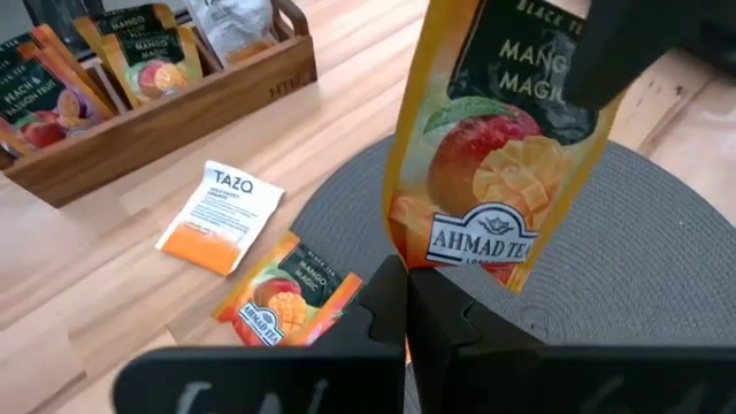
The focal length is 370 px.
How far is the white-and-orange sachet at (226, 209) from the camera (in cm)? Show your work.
True size ≈ 7.8 cm
Opposite edges: (194, 262), (248, 174)
Size in pixels = √((248 - 194)² + (262 - 174)²) = 103 px
Distance from the camera = focal length · true size / size in pixels = 370 · 7.8 / 103 = 28.0 cm
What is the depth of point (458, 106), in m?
0.088
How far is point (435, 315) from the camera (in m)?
0.070
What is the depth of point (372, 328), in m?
0.064
